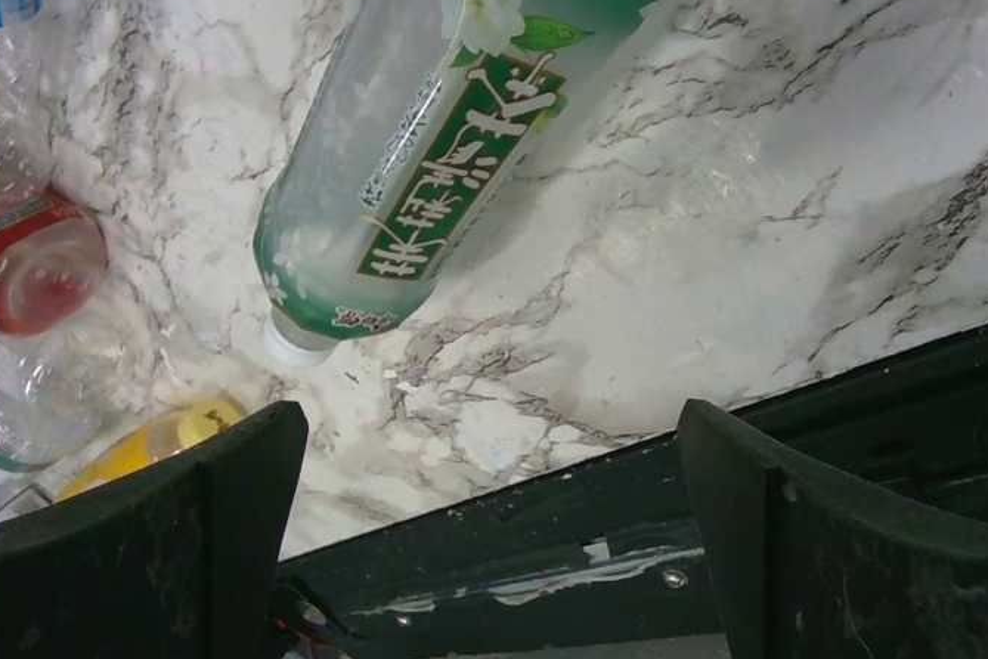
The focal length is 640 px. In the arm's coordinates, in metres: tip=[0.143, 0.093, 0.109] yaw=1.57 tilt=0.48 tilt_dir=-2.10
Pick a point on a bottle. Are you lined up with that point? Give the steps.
Bottle: pixel (471, 53)
Where the gripper would land: (612, 230)
Offset right in the image ≈ -0.019 m
Offset up in the image ≈ 0.070 m
Image right, in the arm's axes = (cos(yaw), sin(yaw)) = (cos(1.57), sin(1.57)) = (0.001, 1.000)
Image up, in the arm's axes = (-sin(yaw), cos(yaw)) = (-1.000, 0.001)
Move = offset right × image right + offset up × image up = -0.019 × (0.001, 1.000) + 0.070 × (-1.000, 0.001) = (-0.070, -0.019) m
Target = tip + move = (0.143, 0.093) + (-0.070, -0.019) = (0.073, 0.074) m
Distance to move = √((-0.070)² + (-0.019)²) = 0.073 m
Lined up (within 0.02 m)? 0.073 ≥ 0.02, so no
